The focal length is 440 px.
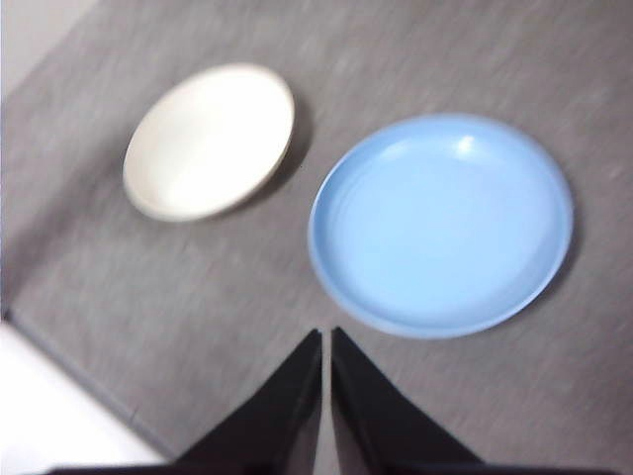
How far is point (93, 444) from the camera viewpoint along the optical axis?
0.380 meters

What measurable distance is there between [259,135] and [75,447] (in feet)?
1.107

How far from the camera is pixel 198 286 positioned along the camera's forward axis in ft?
1.389

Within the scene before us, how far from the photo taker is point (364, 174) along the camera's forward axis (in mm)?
410

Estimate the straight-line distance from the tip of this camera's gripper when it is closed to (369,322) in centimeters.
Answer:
24.0

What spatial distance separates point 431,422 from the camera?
0.254 ft

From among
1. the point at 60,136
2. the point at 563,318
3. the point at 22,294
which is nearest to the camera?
the point at 563,318

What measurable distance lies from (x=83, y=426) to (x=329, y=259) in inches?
10.24

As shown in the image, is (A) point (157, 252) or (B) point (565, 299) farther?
(A) point (157, 252)

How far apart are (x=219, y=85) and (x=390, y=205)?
0.262 metres

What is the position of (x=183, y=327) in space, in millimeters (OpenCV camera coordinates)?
(-128, 83, 408)

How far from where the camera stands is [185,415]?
36.9 centimetres

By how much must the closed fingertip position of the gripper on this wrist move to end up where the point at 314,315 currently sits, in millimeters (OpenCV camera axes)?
(-10, 37, 252)

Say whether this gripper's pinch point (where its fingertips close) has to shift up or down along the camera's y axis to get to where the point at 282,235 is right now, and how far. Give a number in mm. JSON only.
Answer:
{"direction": "up", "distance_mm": 31}

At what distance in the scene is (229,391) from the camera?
366mm

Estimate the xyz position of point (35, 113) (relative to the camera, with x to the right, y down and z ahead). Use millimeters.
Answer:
(-419, -178, 648)

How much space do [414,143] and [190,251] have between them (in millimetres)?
241

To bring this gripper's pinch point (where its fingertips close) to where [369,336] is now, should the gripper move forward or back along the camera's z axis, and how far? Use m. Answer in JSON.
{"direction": "forward", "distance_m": 0.230}

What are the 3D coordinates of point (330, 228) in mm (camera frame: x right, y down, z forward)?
(6, -7, 392)

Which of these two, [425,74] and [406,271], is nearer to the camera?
[406,271]

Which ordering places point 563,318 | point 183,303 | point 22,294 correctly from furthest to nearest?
point 22,294, point 183,303, point 563,318

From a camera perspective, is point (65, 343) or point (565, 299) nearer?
point (565, 299)

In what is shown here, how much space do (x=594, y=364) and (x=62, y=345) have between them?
1.508 ft

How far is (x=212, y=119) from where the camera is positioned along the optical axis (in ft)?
1.685

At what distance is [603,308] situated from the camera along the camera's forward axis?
12.22 inches

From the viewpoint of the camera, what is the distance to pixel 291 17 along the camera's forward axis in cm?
56.7

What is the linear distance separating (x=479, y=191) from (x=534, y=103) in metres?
0.104
